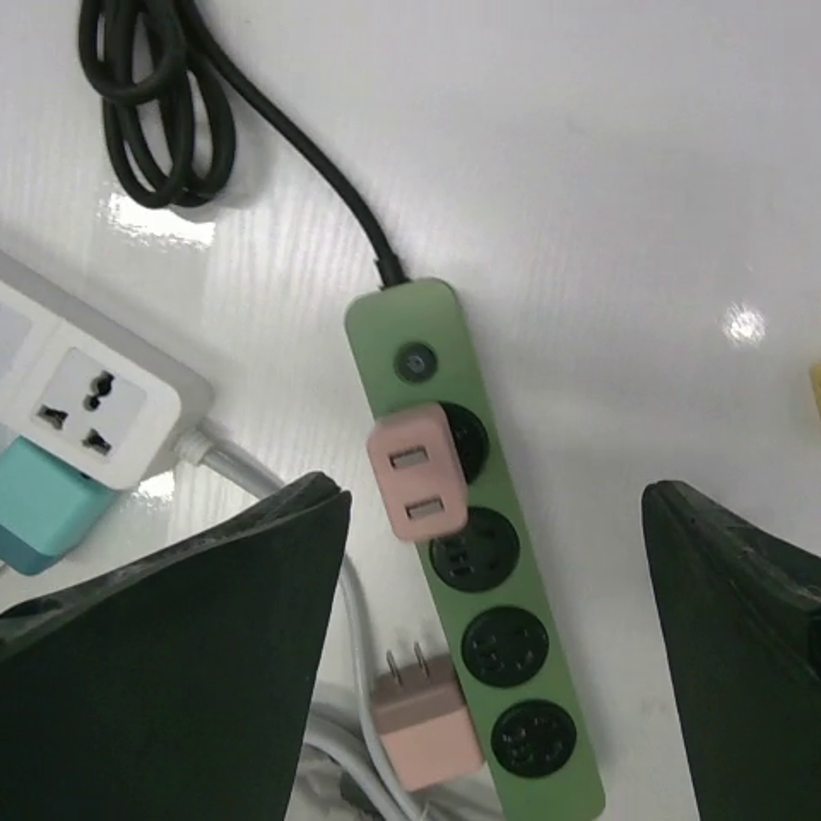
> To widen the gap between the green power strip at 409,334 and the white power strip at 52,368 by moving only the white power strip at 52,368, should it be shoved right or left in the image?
left
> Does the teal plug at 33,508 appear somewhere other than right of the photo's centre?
yes
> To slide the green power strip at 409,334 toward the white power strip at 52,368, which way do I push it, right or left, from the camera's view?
left
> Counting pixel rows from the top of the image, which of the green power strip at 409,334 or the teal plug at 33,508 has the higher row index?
the teal plug
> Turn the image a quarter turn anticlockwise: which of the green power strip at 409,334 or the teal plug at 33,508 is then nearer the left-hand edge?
the green power strip
